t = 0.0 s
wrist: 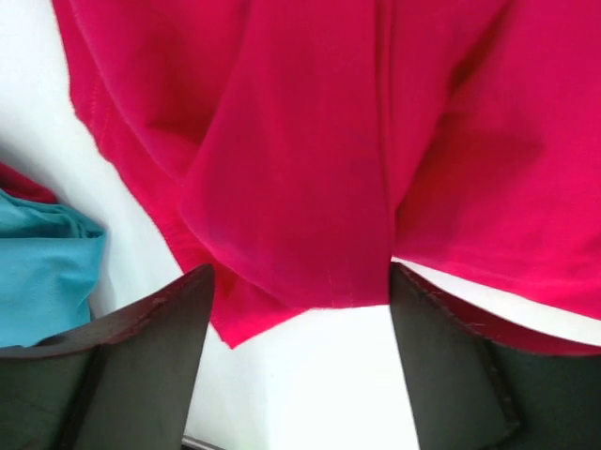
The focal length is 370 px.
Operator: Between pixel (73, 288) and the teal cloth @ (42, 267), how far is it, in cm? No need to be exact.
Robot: 2 centimetres.
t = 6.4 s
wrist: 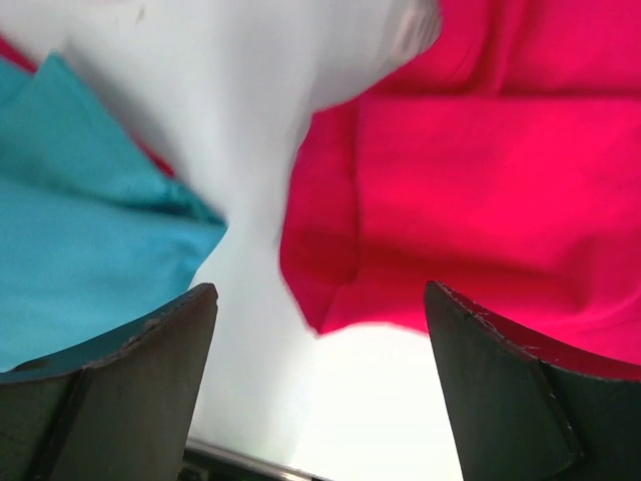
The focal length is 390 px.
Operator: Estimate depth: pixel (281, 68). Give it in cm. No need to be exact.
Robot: 20 centimetres.
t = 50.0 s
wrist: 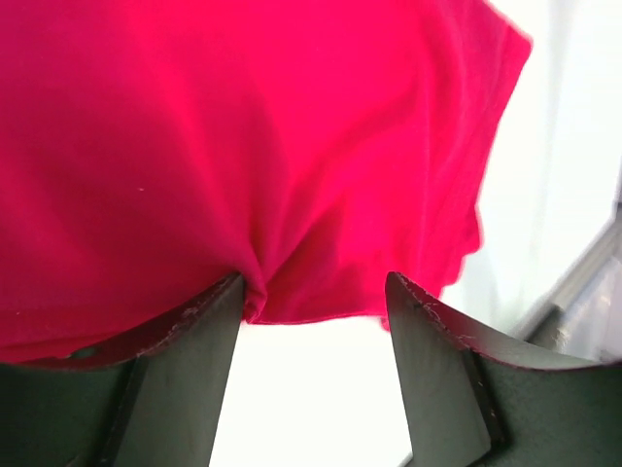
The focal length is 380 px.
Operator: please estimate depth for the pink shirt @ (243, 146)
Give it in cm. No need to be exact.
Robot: 13 centimetres.
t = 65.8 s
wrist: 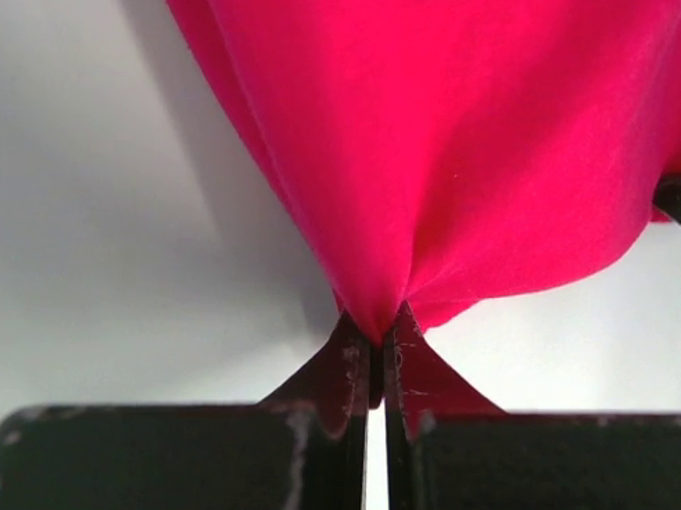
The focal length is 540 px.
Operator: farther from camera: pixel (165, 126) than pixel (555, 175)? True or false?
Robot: False.
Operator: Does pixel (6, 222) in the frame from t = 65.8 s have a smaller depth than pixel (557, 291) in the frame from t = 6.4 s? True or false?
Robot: True.
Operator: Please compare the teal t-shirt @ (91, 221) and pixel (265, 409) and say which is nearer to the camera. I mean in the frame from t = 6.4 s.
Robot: The teal t-shirt @ (91, 221).
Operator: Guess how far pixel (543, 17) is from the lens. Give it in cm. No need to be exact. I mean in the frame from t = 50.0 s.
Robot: 24 centimetres.
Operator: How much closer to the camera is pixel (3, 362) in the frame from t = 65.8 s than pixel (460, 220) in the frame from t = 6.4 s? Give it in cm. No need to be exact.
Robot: 9 centimetres.
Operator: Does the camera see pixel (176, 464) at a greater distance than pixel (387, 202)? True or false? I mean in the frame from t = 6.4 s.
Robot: False.
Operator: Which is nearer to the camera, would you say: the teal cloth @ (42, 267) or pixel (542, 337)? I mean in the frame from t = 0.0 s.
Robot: Pixel (542, 337).
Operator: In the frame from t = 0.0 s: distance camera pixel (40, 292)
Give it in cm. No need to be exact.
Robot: 22 centimetres.
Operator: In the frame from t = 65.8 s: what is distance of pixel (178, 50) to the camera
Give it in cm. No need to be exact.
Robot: 11 centimetres.
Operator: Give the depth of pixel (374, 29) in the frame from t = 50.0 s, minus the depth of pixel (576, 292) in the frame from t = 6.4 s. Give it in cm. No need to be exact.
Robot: -6 centimetres.
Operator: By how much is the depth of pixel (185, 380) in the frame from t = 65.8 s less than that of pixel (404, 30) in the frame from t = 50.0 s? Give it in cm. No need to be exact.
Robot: 2 centimetres.
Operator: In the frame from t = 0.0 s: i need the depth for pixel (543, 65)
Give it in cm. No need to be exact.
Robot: 10 centimetres.
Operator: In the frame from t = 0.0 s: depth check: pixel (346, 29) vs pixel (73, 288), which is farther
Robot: Pixel (73, 288).
